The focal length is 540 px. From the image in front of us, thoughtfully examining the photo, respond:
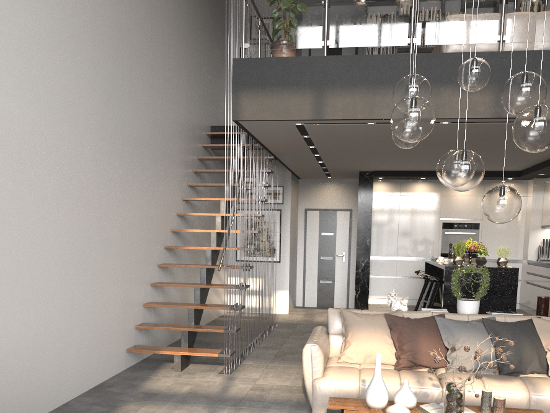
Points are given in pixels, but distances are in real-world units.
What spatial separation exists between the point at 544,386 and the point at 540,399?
12cm

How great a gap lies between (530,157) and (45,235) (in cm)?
645

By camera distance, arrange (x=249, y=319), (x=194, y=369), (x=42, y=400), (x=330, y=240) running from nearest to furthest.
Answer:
(x=42, y=400)
(x=194, y=369)
(x=249, y=319)
(x=330, y=240)

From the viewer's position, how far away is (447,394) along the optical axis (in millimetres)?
3109

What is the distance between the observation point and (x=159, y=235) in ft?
22.7

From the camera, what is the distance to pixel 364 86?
5.57 meters

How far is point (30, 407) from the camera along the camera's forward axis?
13.4ft

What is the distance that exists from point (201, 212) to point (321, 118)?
3629 mm

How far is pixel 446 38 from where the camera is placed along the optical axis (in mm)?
5548

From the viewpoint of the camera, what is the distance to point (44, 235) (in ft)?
14.5

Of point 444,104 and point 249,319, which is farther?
point 249,319

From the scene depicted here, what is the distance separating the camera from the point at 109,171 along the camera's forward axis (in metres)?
5.62

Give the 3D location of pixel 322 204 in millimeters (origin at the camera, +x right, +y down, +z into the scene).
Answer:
(986, -40, 11387)

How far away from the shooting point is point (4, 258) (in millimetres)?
3928

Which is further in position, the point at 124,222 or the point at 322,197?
the point at 322,197

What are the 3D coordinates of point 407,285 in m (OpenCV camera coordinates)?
(2.46, 1.45, 9.98)

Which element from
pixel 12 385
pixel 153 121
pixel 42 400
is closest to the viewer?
pixel 12 385

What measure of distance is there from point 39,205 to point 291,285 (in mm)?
6672

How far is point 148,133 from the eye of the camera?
666 cm

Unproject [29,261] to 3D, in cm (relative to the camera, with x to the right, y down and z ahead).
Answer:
(-190, 42, 421)

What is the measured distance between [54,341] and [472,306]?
383 centimetres

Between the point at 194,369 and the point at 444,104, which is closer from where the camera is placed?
the point at 444,104

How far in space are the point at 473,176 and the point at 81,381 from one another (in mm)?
3833
